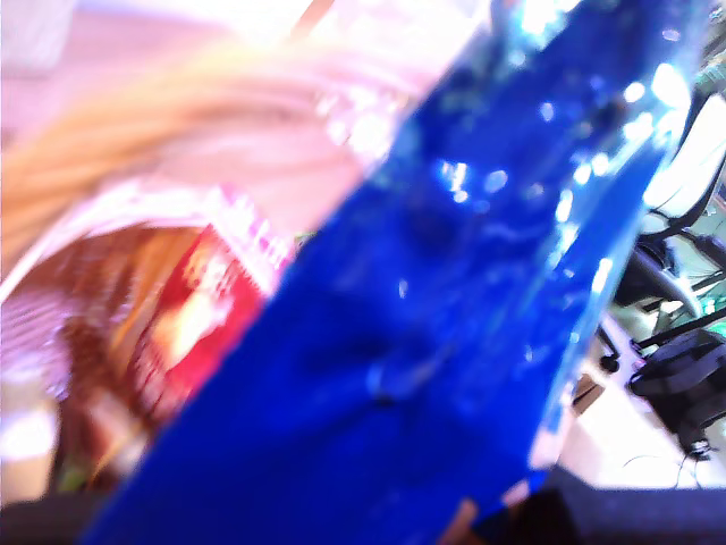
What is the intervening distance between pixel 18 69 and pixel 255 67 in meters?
0.276

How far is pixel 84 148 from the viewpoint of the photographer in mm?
376

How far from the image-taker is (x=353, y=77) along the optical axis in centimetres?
58.2

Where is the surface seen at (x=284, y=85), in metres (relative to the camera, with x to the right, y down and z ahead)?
(-0.104, -0.230, 0.615)

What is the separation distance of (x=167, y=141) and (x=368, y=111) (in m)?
0.240

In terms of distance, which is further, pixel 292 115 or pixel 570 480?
pixel 292 115

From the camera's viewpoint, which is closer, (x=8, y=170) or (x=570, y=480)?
(x=570, y=480)

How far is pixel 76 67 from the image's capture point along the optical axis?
421mm

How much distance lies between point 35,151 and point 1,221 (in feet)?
0.226

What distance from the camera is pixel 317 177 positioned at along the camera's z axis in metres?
0.542

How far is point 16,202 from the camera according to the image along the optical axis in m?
0.318

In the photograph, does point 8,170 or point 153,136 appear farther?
point 153,136

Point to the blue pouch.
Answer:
[454,342]

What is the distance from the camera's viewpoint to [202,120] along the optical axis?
0.481 meters

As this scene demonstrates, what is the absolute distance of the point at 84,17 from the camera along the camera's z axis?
466mm

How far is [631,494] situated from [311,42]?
612mm

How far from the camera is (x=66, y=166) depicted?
357mm

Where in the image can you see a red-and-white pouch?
[199,300]

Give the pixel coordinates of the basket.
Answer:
[68,329]

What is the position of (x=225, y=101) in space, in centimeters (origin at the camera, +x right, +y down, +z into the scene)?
(-14.8, -17.9, 52.2)
